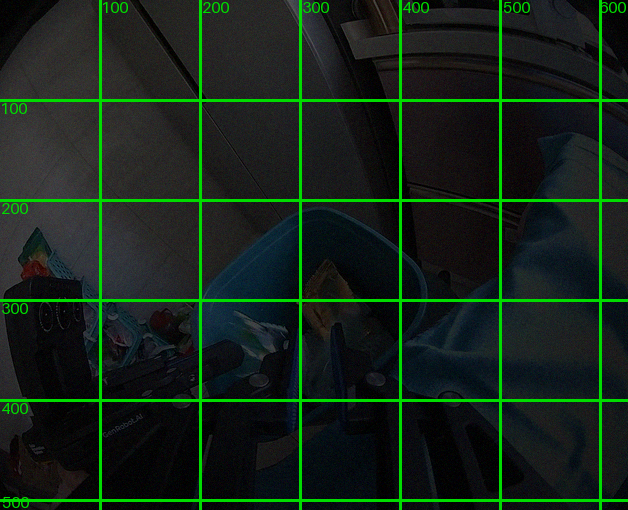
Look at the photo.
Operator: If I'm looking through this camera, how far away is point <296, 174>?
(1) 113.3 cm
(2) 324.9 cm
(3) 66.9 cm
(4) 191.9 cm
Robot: 3
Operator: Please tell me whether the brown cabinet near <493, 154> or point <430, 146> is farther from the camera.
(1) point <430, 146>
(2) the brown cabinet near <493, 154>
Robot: 1
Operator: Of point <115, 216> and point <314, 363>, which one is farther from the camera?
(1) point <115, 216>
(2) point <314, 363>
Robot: 1
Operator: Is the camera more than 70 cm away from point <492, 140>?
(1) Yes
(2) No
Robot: 2
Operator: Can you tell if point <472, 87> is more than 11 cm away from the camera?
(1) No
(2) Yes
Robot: 2
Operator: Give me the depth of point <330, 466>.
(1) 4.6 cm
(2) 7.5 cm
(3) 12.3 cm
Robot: 2
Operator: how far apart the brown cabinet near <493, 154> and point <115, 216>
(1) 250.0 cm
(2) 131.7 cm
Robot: 2
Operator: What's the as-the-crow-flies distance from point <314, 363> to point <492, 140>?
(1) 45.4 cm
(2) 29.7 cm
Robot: 1
